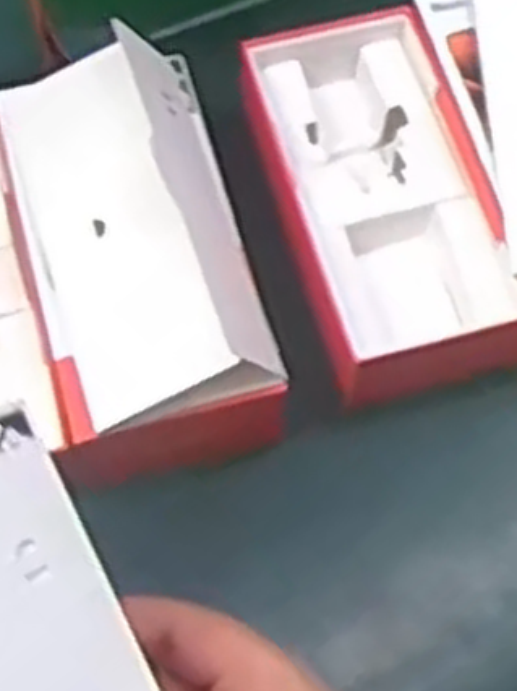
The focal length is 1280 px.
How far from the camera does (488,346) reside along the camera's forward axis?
567 mm

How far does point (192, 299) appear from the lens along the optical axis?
50.6cm

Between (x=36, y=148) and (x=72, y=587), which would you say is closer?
(x=72, y=587)

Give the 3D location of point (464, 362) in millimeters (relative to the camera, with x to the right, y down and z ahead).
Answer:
(93, 8, 574)

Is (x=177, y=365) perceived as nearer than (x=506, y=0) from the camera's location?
Yes

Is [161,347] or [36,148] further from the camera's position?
[36,148]

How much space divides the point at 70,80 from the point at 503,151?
0.202m

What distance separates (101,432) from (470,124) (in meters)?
0.233

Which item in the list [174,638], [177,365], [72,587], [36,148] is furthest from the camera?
[36,148]

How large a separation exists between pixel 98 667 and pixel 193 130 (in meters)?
0.278

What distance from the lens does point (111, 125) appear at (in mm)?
557

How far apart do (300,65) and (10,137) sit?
152 mm

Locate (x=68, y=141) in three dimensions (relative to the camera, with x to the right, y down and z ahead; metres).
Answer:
(-0.084, -0.091, 0.571)

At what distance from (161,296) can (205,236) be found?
34mm

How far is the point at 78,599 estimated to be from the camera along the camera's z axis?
1.297 feet

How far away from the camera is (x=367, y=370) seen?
0.552 m

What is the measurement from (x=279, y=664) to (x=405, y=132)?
0.285m

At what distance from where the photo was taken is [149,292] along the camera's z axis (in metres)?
0.520

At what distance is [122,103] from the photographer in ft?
1.822

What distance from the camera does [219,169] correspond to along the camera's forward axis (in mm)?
600

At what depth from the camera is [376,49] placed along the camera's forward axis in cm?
63.5

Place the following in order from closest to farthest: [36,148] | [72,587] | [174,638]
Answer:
[72,587], [174,638], [36,148]

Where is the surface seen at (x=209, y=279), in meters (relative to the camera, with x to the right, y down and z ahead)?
(-0.019, -0.026, 0.506)
